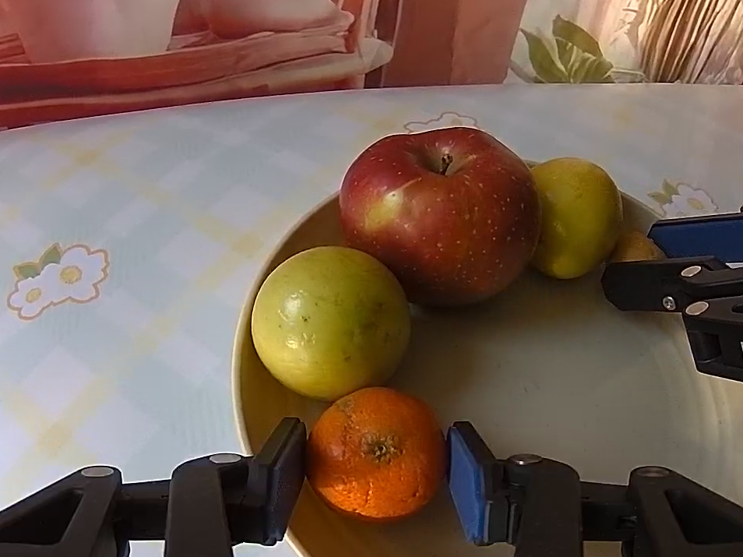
To drag a selection box from the center of the mandarin at <376, 451> to the center of the red apple in top-origin pixel coordinates, would the y displacement be negative or positive? Format: JSON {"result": "negative"}
Which of the mandarin at <376, 451> or the red apple survives longer if the picture is cropped upward from its bottom? Format: JSON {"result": "the red apple"}
One statement says the cream plate at <567, 378> is right of the image centre; another says it is left. Which should be accepted, the second or the first? Format: JSON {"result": "the first"}
Would cropping away the right half of this picture keep the part of the cream plate at <567, 378> in view? Format: JSON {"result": "no"}
